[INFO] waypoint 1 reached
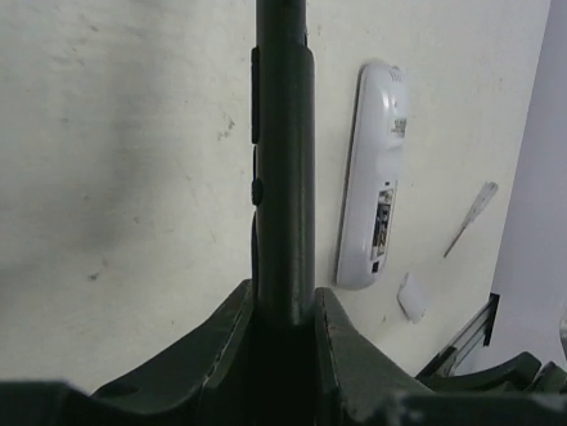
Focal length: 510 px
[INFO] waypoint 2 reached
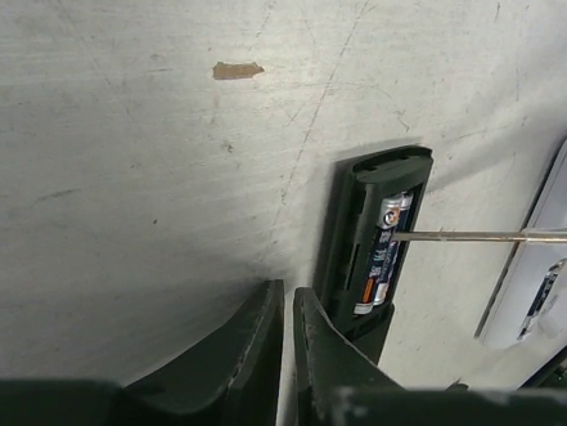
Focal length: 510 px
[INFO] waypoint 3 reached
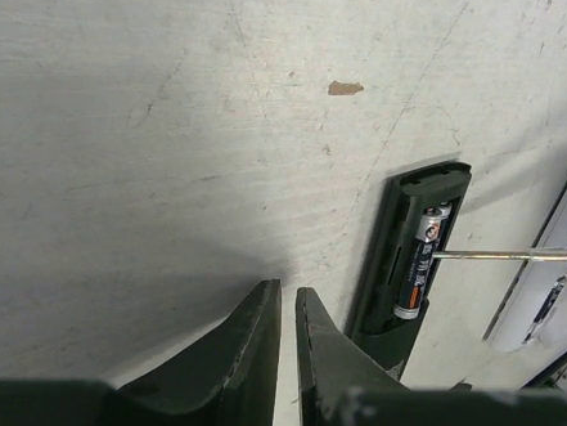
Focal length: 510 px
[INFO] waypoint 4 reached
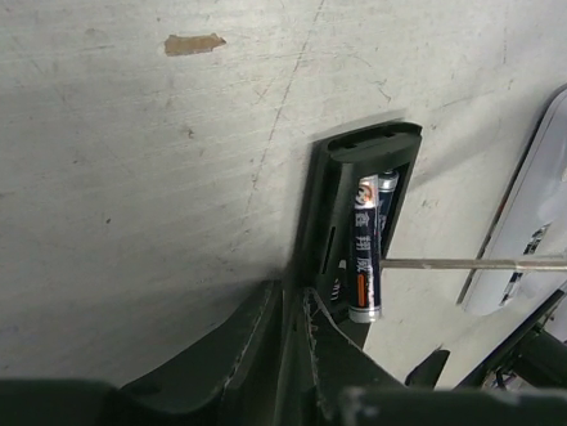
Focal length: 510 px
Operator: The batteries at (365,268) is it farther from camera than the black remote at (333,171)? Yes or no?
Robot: yes
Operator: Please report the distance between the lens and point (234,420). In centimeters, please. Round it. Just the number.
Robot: 8
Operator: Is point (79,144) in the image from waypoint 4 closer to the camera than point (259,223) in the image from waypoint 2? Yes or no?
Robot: yes
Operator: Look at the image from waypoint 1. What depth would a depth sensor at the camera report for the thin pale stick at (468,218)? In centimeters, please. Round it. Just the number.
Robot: 57
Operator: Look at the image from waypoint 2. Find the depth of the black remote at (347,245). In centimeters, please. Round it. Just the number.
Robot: 15
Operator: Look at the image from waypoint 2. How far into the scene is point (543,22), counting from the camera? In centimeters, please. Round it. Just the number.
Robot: 18
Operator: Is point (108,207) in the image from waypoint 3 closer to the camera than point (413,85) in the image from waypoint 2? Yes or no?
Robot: yes
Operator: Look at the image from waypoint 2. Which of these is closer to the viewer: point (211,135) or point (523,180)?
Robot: point (211,135)
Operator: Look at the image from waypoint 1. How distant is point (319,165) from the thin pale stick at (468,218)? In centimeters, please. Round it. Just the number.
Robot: 35
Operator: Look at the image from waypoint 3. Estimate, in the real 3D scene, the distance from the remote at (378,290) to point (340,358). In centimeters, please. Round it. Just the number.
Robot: 9
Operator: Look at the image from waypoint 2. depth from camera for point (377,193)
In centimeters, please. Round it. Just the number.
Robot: 14
